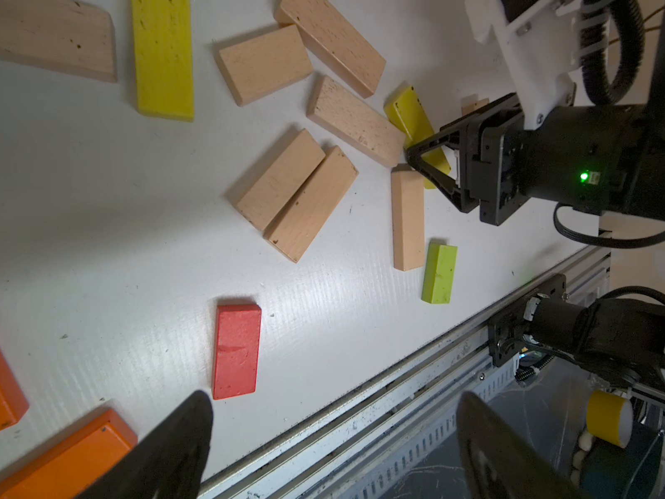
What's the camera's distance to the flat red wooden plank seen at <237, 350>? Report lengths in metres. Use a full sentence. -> The range from the camera to the flat red wooden plank seen at <237, 350> is 0.197 metres.
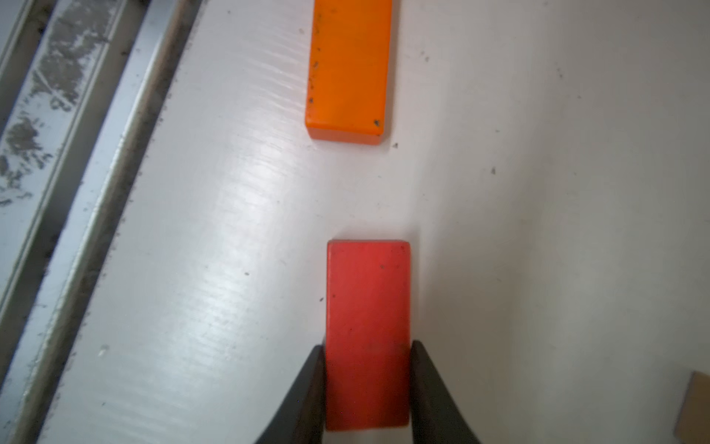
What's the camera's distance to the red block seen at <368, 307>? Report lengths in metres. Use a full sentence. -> The range from the camera to the red block seen at <368, 307> is 0.085 metres.
